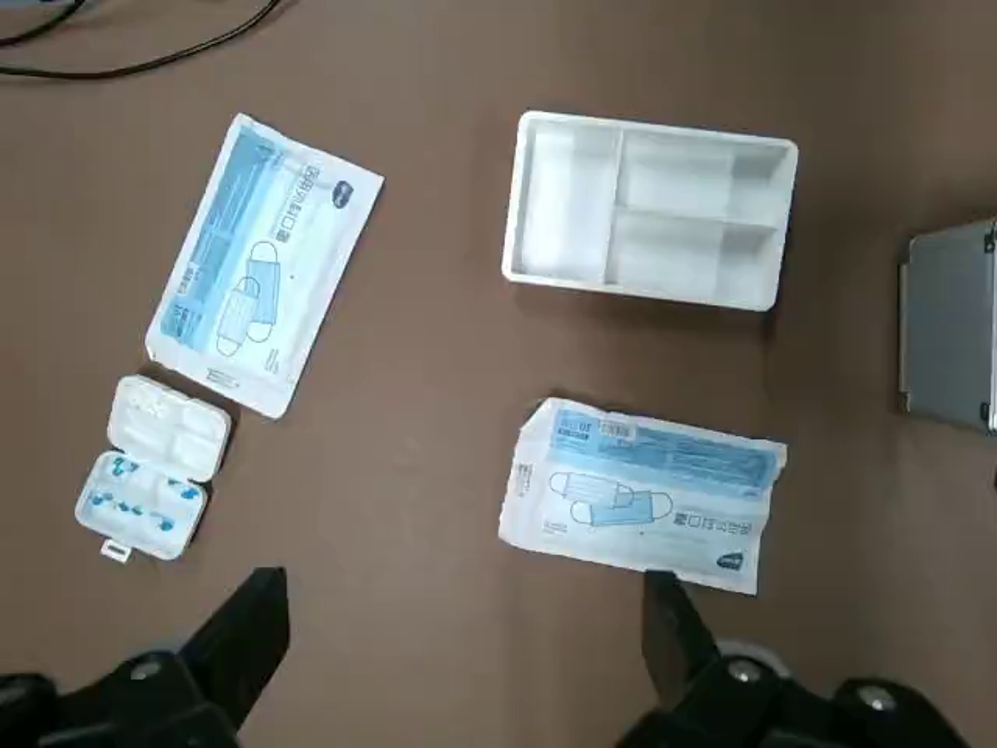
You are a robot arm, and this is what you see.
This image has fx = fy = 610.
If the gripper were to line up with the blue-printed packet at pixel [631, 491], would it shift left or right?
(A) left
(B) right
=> (B) right
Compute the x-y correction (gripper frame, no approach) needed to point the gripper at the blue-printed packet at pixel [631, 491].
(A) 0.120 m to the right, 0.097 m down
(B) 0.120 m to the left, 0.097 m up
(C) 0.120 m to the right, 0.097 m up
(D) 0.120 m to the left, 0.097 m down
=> (A) 0.120 m to the right, 0.097 m down
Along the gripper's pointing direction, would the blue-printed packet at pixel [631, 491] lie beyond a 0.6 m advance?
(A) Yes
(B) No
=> (B) No
